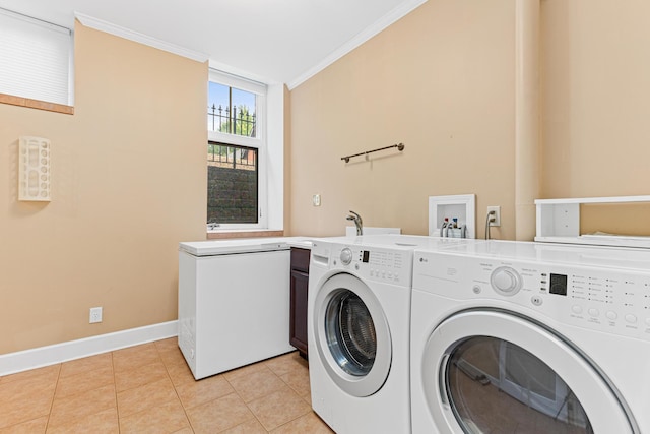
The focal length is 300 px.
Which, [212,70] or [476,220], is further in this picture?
[212,70]

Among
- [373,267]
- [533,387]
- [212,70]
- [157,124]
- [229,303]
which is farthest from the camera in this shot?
[212,70]

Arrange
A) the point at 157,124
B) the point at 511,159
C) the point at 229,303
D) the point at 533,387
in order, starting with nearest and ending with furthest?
the point at 533,387 → the point at 511,159 → the point at 229,303 → the point at 157,124

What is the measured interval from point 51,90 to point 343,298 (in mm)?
2668

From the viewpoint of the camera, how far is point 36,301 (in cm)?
206

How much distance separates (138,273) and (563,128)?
295 centimetres

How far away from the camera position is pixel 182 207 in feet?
8.65

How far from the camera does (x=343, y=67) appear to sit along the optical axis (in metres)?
2.60

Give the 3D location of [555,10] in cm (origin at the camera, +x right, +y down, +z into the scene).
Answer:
(110, -99, 144)

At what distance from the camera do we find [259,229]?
3.36m

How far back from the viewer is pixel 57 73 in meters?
2.30

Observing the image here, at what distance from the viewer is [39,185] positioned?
79.8 inches

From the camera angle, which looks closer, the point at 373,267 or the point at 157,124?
the point at 373,267

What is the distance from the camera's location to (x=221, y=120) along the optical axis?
3.17 m

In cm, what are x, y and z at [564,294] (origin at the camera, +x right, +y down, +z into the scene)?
(57, 18, 72)

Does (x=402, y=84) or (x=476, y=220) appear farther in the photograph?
(x=402, y=84)

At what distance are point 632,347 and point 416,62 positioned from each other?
1898mm

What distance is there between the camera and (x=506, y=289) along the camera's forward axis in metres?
0.81

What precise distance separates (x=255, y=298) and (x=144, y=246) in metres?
1.13

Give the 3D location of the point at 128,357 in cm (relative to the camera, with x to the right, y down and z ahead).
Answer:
(-142, 101, 218)

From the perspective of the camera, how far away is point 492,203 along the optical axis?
5.37 feet

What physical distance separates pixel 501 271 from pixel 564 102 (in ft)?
3.61

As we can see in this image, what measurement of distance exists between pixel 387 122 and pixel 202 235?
6.11ft
